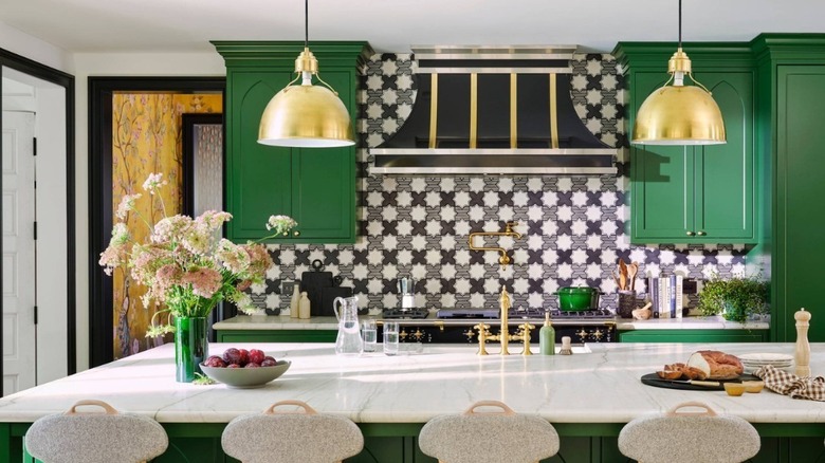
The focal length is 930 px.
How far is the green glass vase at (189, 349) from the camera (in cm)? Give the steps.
Edge pixels: (191, 317), (191, 382)
Physical size ≈ 22.5 cm
Size in the image = 382 - 317 = 65 px
Depth = focal length · physical size / size in the image = 930 · 22.5 / 65 = 321.9 cm
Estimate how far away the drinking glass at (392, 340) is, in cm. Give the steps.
Edge pixels: (391, 321), (391, 355)
Physical size ≈ 14.0 cm
Size in the image = 355 - 321 = 34 px
Depth = focal length · physical size / size in the image = 930 · 14.0 / 34 = 382.9 cm
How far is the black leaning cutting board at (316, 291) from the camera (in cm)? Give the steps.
Edge pixels: (318, 259), (314, 315)
Physical size ≈ 36.7 cm
Size in the image = √((318 - 314)² + (315 - 259)²) = 56 px
Depth = focal length · physical size / size in the image = 930 · 36.7 / 56 = 609.5 cm
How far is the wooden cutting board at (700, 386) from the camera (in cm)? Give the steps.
Edge pixels: (640, 379), (760, 380)
Physical size ≈ 39.3 cm
Size in the image = √((760 - 640)² + (380 - 379)²) = 120 px
Depth = focal length · physical size / size in the image = 930 · 39.3 / 120 = 304.6 cm
